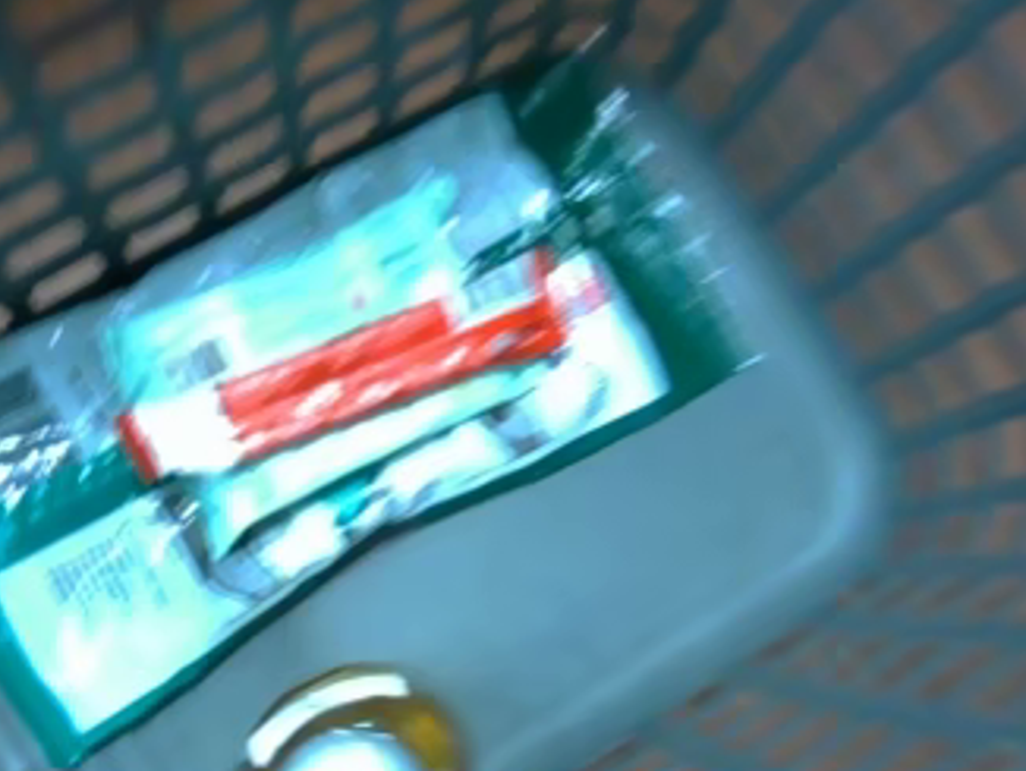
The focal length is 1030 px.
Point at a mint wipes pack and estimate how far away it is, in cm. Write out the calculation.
Position in the image: (429, 328)
Endpoints: (214, 236), (380, 529)
Size in the image = sqrt((380 - 214)**2 + (529 - 236)**2) = 337 px
Real size ~ 11.6 cm
Depth = focal length * real size / size in the image = 1030 * 11.6 / 337 = 35.5 cm
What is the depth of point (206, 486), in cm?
33.7
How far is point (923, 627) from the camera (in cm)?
31.2
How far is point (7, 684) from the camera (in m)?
0.333
